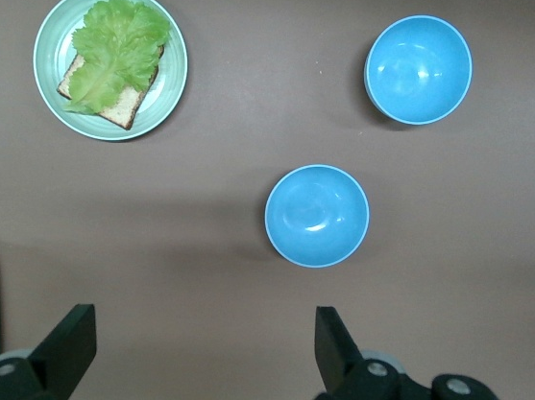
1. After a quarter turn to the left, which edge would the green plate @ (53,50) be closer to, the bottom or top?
Bottom.
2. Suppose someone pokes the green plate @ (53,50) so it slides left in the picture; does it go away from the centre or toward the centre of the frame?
Away from the centre.
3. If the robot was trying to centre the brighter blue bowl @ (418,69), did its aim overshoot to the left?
Yes.
